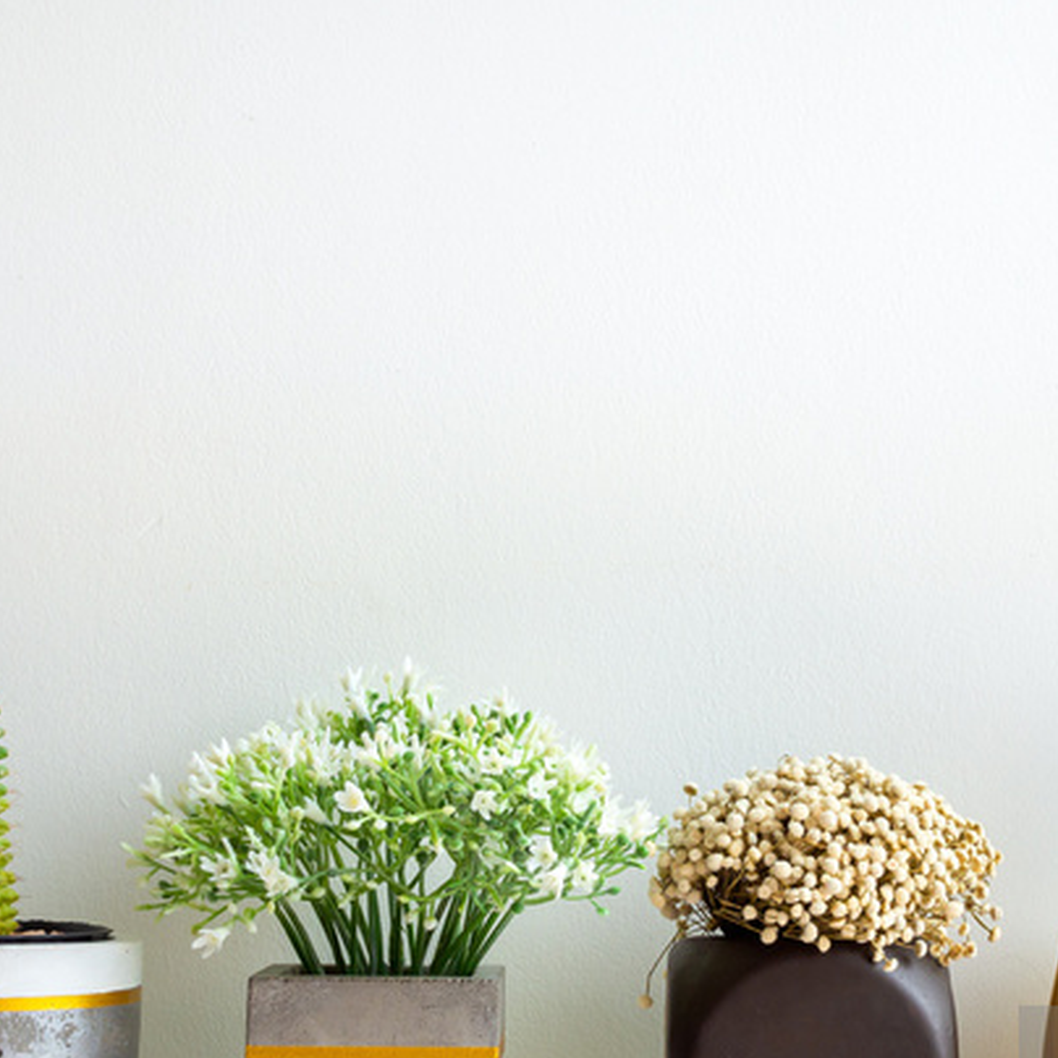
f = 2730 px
Range to the dried beige flower bouquet at (828, 862)? Answer: 0.893 meters.
Is the white flower plant at (386, 834) at less than 0.4 meters from the camera? Reply YES or NO. Answer: NO.
Estimate how far from the lens the spot at (346, 1009) is. Answer: 0.896 meters.
What's the z-distance of the spot at (87, 491) from the camera? Answer: 1.004 meters.
How distant is the dried beige flower bouquet at (828, 862) from the white flower plant at (386, 834)? Answer: 0.146 meters.
So is the spot at (834, 601) further from the camera than 2 meters, would you say? Reply YES or NO. Answer: NO.
What's the distance between the spot at (87, 491) and the spot at (3, 433)? Answer: 0.038 meters.
Distance from the spot at (834, 601) to the spot at (346, 1009)? Answer: 0.249 meters.
